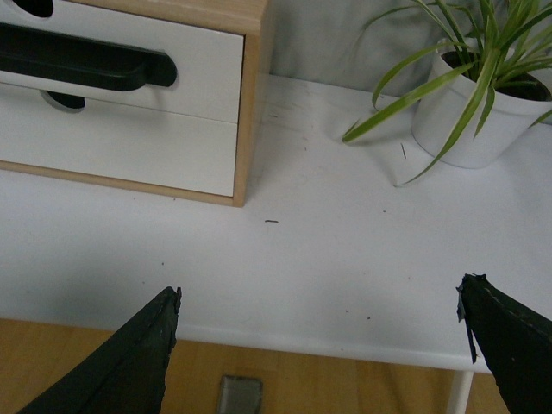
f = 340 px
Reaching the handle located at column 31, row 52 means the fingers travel 18.5 centimetres left, 4.6 centimetres up and 19.4 centimetres forward.
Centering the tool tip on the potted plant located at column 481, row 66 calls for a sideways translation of 24.2 centimetres right.
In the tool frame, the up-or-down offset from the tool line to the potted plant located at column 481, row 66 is 1.4 centimetres up.
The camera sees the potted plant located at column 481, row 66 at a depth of 41.7 centimetres.
